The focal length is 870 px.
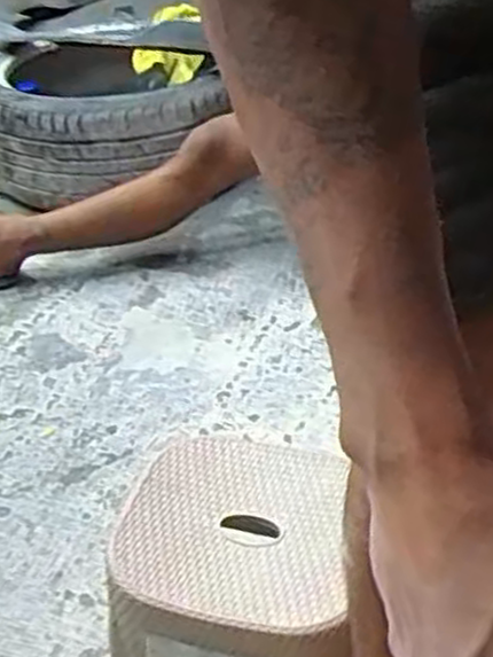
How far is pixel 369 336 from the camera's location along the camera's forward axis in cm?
30.2

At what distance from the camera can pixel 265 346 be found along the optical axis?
1.345 m

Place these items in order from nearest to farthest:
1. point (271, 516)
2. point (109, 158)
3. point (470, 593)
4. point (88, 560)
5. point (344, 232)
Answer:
point (470, 593) < point (344, 232) < point (271, 516) < point (88, 560) < point (109, 158)

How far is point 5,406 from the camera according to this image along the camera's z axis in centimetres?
122.6

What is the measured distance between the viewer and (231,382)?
4.182 ft

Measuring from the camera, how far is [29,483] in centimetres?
110.9

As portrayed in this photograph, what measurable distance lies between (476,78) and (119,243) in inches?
47.92

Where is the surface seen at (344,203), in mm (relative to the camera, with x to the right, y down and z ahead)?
(35, -44, 310)

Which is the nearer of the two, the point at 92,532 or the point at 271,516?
the point at 271,516

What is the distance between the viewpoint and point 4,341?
1359 millimetres

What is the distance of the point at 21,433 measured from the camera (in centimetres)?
118.6

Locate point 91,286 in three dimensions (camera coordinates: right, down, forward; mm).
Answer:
(-266, -72, 1487)

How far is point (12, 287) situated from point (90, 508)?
556 millimetres

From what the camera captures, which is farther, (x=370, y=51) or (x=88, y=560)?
(x=88, y=560)

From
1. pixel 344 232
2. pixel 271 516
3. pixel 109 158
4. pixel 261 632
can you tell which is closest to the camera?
pixel 344 232

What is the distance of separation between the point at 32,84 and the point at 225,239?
0.503m

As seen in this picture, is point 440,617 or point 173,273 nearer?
point 440,617

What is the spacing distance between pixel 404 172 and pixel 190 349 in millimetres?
1036

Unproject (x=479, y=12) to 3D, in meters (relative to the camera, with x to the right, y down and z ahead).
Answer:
(0.117, -0.159, 0.444)

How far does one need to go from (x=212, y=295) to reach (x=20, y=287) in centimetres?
32.8

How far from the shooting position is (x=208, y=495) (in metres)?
0.858

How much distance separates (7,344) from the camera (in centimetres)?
135.2

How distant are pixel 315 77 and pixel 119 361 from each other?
104.1cm
